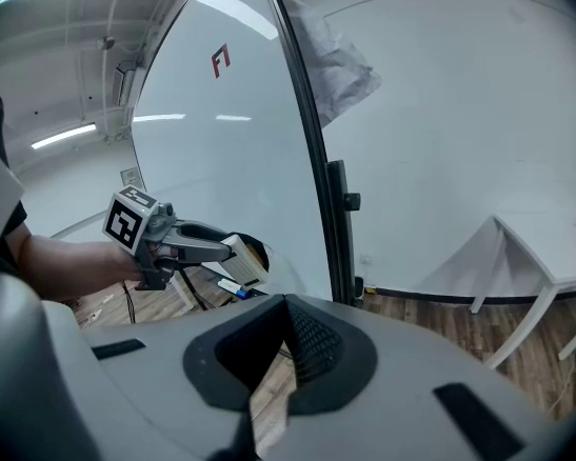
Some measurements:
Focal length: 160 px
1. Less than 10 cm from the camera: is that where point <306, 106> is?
Nope.
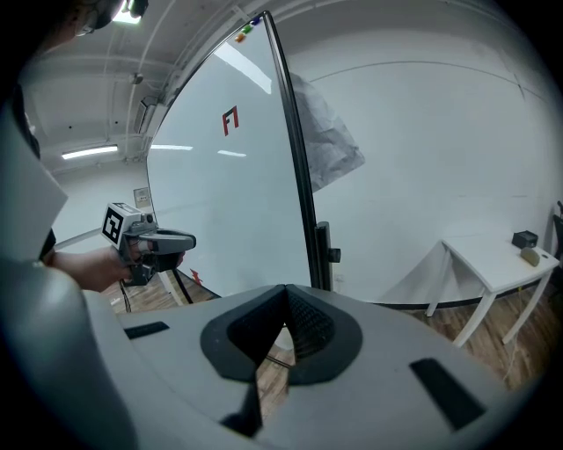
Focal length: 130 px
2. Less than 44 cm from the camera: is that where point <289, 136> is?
Yep.
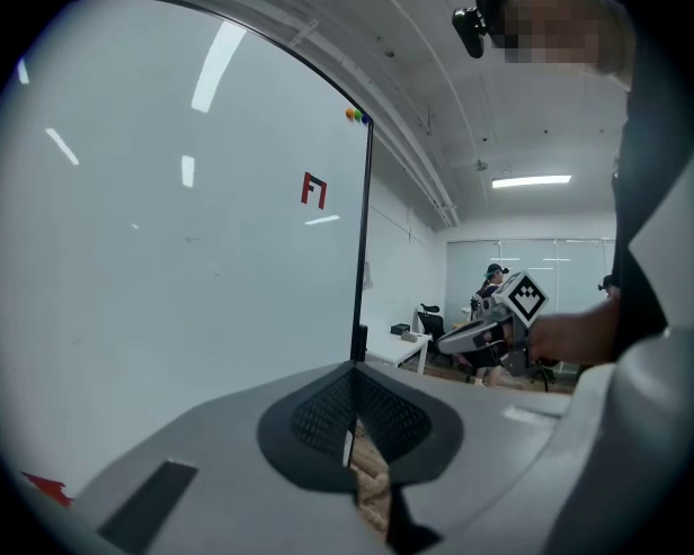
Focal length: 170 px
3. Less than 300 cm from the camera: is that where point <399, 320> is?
Yep.
